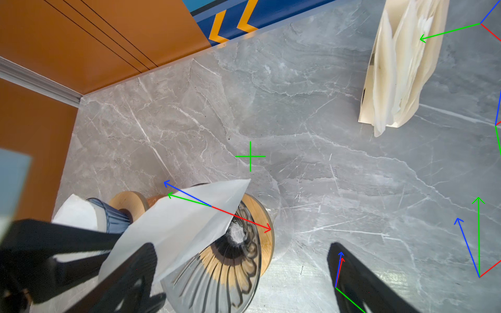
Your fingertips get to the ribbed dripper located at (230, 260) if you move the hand 0.015 meters left, 0.107 meters down and 0.066 meters forward.
